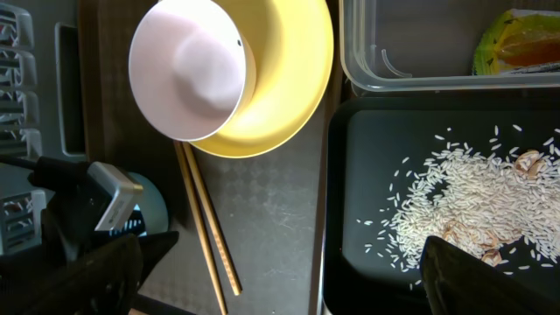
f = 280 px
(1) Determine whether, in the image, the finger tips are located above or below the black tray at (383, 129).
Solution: The finger tips appear below the black tray at (383, 129) in the image.
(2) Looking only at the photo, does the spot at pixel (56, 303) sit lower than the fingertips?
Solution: Yes.
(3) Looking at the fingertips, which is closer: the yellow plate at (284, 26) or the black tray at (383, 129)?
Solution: The answer is the black tray.
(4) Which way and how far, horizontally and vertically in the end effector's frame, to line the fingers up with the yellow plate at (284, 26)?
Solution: Move 5 mm to the right and 71 mm up.
